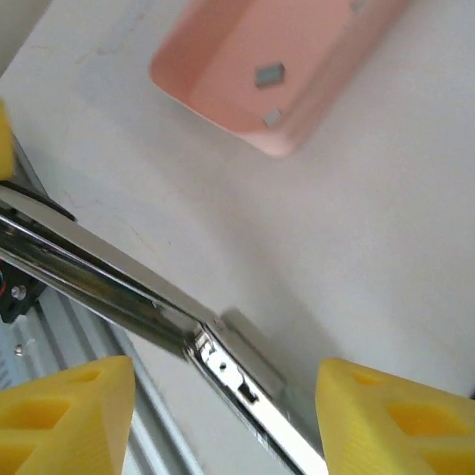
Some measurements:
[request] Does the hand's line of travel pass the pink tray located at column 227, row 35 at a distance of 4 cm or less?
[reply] nope
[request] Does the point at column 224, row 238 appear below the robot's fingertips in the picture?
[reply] nope
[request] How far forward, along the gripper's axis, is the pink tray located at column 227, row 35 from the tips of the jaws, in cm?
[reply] 27.4 cm
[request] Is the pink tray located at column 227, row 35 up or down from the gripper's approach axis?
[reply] up
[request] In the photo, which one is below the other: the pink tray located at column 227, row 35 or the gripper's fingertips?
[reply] the gripper's fingertips
